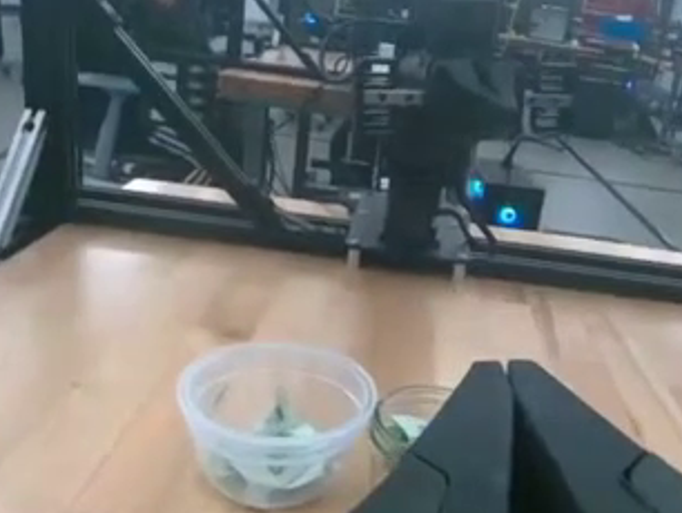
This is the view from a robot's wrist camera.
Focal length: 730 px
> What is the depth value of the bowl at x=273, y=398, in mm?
About 430 millimetres
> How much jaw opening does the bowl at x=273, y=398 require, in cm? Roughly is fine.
About 9 centimetres
